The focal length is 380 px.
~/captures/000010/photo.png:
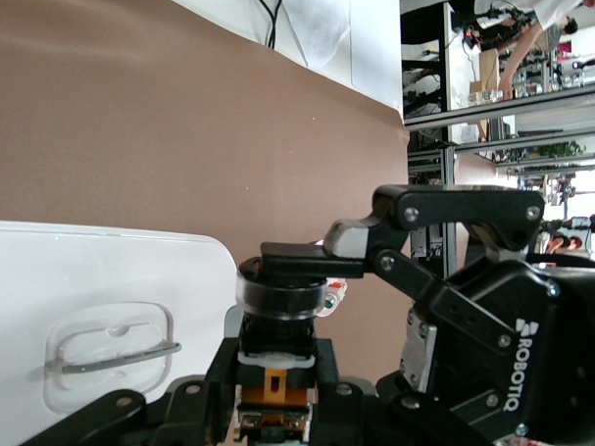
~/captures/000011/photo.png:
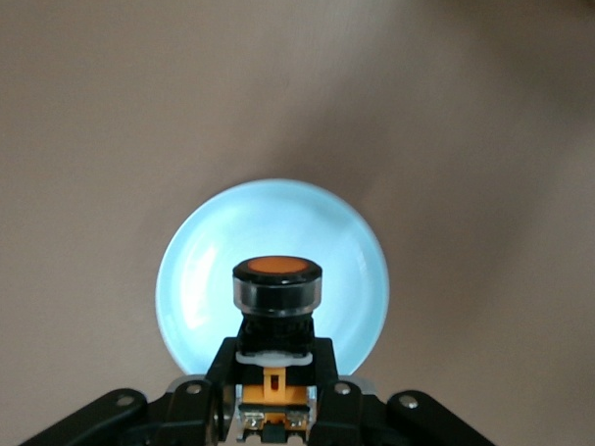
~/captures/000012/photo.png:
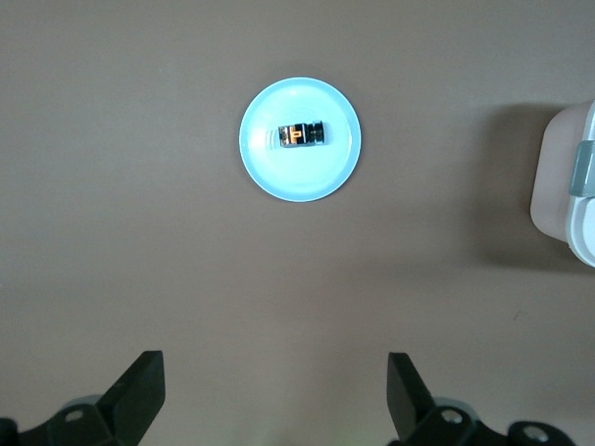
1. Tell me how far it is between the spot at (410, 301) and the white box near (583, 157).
0.315 m
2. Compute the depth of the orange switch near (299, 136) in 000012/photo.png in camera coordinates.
0.555 m
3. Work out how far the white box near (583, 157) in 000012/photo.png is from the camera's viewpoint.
0.439 m
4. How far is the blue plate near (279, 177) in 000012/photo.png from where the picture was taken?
0.599 m
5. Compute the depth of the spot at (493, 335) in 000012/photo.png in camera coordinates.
0.629 m
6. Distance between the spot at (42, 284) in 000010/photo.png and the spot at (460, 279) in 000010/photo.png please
0.320 m
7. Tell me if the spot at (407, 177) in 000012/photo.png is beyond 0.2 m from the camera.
yes
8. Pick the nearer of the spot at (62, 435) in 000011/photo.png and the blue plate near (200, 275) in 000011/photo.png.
the spot at (62, 435) in 000011/photo.png
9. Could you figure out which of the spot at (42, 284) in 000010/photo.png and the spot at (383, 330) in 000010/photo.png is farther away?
the spot at (383, 330) in 000010/photo.png
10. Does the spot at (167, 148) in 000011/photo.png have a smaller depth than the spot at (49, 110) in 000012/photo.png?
yes
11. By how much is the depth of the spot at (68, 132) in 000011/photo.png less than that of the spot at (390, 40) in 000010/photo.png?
1.025 m
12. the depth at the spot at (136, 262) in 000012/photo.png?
0.636 m
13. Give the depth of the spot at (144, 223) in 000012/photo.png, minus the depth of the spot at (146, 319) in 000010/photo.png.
0.237 m
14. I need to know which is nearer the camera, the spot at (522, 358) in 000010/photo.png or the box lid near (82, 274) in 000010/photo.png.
the spot at (522, 358) in 000010/photo.png
